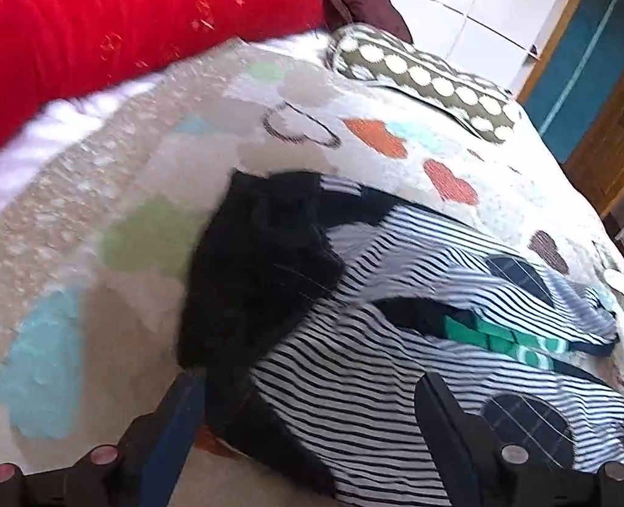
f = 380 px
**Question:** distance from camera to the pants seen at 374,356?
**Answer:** ~238 mm

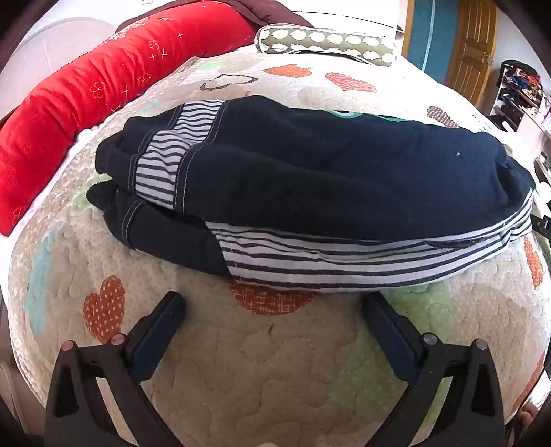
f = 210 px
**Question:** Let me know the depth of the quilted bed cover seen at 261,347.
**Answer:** ~89 mm

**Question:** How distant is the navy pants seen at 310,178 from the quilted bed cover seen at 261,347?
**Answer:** ~87 mm

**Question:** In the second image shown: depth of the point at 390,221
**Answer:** ~99 mm

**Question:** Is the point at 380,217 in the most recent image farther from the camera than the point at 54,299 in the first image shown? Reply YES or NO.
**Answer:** NO

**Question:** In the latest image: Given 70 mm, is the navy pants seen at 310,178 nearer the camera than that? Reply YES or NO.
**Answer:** NO

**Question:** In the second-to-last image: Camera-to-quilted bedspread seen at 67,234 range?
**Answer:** ~236 mm

